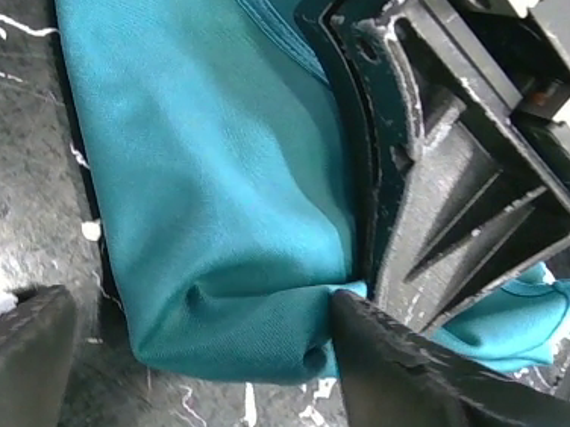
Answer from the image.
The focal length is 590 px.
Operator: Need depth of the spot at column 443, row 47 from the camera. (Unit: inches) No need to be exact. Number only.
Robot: 6
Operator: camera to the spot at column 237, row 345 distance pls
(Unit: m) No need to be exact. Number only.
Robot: 0.15
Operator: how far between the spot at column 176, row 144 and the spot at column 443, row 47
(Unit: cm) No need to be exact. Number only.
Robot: 7
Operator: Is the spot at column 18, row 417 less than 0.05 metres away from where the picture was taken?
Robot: no
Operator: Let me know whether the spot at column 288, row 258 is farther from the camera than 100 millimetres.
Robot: yes
